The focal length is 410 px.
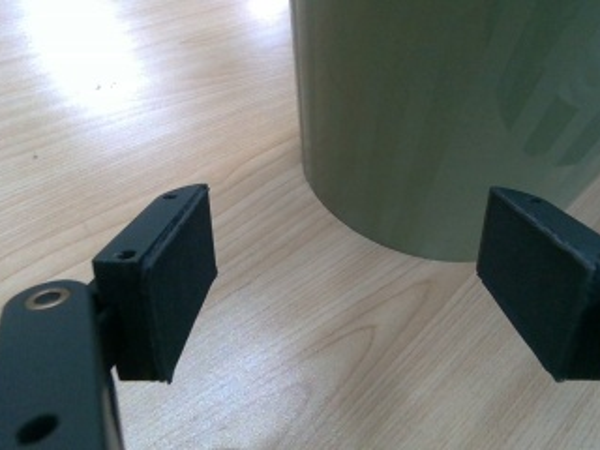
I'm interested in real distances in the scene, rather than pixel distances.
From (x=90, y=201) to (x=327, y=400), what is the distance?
0.164 meters

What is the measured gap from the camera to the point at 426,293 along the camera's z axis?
0.640ft

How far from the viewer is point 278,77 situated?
32.0 cm

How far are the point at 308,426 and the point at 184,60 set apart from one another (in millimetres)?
290

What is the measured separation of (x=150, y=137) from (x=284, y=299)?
147 millimetres

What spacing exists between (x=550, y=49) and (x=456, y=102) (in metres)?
0.030

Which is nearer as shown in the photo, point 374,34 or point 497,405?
point 374,34

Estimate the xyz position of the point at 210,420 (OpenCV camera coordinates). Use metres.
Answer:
(-0.034, 0.075, 0.156)

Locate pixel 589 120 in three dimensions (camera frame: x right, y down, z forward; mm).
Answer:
(101, -36, 134)

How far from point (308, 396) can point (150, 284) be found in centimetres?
11.1

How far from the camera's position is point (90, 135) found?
265 millimetres

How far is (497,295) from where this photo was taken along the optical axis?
0.100 meters

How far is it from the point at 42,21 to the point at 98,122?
171 mm

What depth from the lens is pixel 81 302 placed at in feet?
0.231

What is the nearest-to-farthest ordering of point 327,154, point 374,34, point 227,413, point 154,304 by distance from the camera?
point 154,304, point 374,34, point 227,413, point 327,154

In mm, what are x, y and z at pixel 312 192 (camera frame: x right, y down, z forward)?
(8, -19, 239)

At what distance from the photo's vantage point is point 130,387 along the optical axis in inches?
6.47

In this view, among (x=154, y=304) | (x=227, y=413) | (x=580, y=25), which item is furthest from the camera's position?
(x=227, y=413)

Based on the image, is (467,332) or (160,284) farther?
(467,332)

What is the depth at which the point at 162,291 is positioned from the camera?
0.255ft

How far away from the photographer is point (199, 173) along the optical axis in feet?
0.807

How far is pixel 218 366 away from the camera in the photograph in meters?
0.171

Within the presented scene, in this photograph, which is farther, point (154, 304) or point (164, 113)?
point (164, 113)
